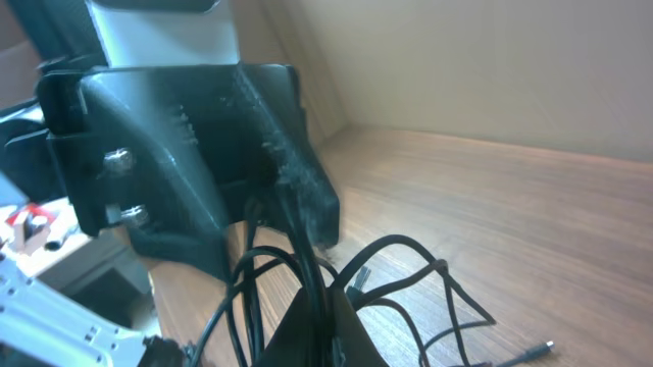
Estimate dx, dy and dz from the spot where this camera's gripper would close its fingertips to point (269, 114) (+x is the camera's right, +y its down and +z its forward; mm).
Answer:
(-18, -58, 16)

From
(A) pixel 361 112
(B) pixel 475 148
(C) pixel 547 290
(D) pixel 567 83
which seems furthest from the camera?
(A) pixel 361 112

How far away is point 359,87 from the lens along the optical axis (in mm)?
1020

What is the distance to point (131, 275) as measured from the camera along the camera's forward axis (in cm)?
221.4

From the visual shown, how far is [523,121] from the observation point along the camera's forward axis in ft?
2.193

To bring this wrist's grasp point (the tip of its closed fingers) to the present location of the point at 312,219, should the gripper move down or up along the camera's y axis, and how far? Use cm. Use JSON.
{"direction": "up", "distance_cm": 2.5}

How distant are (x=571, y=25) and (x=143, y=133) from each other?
2.124ft

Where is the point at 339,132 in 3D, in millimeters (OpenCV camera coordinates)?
(56, -177, 1155)

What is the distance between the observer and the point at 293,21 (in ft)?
3.373

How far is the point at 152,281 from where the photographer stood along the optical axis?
2.889 feet

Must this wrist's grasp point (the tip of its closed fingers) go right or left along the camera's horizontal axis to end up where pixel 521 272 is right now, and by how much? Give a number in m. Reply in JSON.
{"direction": "right", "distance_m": 0.286}

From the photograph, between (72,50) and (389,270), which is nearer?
(72,50)

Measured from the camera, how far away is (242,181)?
0.466 ft

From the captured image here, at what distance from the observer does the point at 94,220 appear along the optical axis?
139 mm

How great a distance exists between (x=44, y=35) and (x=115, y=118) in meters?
0.135

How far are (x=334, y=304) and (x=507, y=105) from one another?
730 millimetres

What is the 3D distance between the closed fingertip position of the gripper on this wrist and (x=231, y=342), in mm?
584

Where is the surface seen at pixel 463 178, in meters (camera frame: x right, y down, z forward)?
(0.293, -0.008, 0.686)

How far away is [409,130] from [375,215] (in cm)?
34.8

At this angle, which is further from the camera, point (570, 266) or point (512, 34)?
point (512, 34)

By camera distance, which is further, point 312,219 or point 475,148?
point 475,148

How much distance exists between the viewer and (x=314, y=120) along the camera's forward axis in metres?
1.118

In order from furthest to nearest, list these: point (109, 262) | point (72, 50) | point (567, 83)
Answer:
point (109, 262) → point (567, 83) → point (72, 50)

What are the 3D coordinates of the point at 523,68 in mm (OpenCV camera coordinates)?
(372, -211, 607)

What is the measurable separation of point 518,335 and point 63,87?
49.9 centimetres

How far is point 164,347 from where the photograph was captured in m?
0.437

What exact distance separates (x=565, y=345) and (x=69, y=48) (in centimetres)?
53.5
